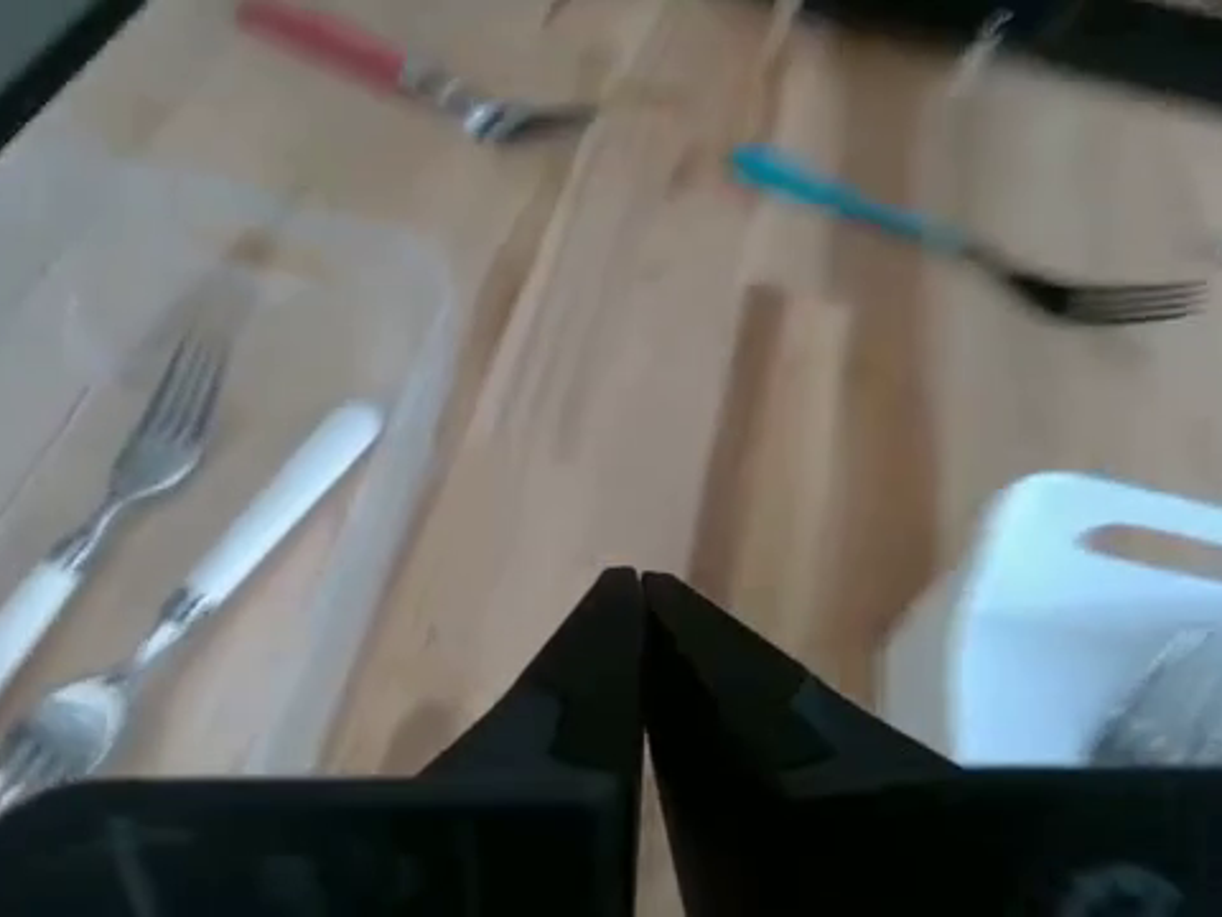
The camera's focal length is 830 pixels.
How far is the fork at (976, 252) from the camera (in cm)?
37.4
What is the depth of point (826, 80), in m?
0.43
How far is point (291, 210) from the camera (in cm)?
34.3
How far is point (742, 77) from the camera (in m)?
0.43
